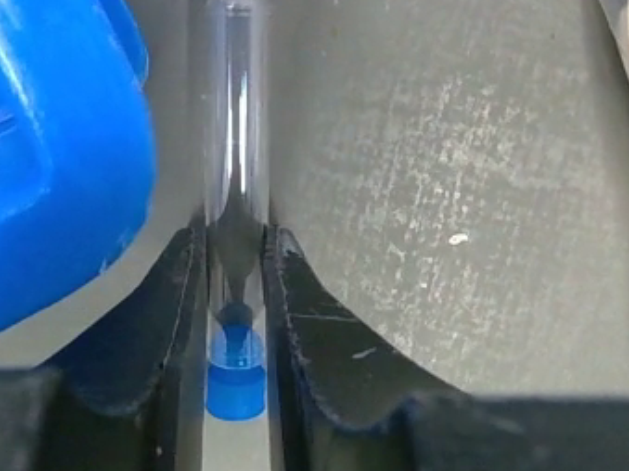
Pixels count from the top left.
| further back: the point at (151, 280) or the point at (316, 4) | the point at (316, 4) |
| the point at (271, 125) range from camera | 14.5cm |
| the point at (533, 327) rearward offset from the point at (175, 334) | 7.9cm |
| the point at (349, 353) depth from viewpoint | 8.7cm |
| the point at (442, 23) range from camera | 14.5cm |
| estimated 3D distance, the point at (349, 353) to the point at (442, 23) | 8.3cm |
